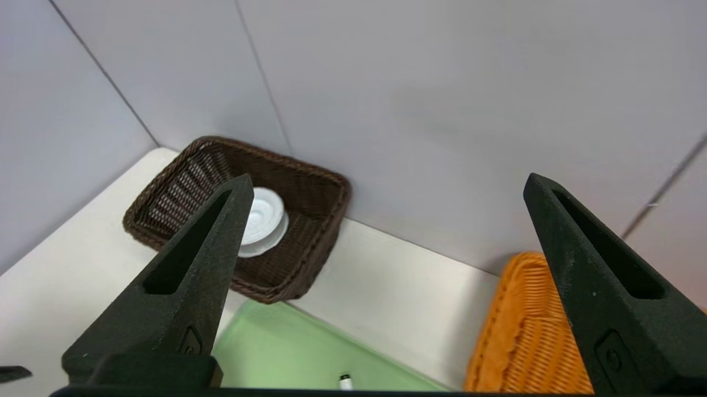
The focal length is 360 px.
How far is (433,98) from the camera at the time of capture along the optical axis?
0.327 meters

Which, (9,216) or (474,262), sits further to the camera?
(9,216)

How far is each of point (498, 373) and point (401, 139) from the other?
274mm

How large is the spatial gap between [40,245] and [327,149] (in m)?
0.561

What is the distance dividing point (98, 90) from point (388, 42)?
0.595 metres

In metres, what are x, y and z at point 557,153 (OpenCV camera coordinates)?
(0.172, -0.041, 0.305)

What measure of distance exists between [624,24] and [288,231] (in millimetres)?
469

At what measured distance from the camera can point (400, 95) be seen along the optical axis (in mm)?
344

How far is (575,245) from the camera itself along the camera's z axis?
89mm

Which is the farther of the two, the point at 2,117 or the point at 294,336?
the point at 2,117

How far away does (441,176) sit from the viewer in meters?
0.401

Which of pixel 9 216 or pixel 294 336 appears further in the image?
pixel 9 216

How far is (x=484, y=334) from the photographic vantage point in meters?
0.360

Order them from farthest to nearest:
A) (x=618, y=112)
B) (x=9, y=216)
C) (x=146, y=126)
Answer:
(x=146, y=126)
(x=9, y=216)
(x=618, y=112)

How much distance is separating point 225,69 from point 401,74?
0.818ft

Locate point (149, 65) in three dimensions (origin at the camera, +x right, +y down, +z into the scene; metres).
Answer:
(-0.316, -0.206, 0.542)

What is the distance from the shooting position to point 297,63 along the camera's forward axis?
1.250 feet

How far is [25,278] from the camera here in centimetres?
58.3

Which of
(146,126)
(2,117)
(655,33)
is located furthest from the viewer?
(146,126)

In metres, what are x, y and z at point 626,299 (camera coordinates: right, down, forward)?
(0.054, 0.020, 0.071)

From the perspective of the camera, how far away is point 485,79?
287 mm

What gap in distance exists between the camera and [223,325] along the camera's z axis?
491mm

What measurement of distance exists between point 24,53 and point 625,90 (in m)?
0.758
